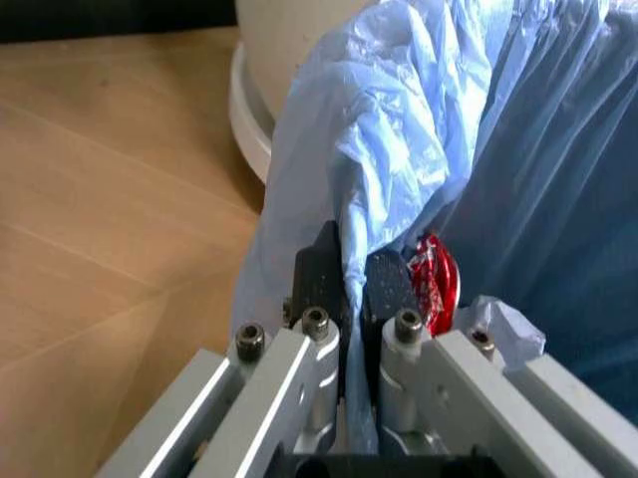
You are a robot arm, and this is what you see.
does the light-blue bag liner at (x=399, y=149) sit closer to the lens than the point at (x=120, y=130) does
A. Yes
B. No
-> A. Yes
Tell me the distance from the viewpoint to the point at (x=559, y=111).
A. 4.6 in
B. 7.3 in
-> B. 7.3 in
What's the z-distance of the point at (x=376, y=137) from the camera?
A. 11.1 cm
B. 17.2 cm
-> A. 11.1 cm
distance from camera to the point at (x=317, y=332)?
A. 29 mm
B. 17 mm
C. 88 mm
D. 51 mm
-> C. 88 mm
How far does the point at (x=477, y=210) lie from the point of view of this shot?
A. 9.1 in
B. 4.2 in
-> A. 9.1 in
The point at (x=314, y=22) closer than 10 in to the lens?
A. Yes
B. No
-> B. No
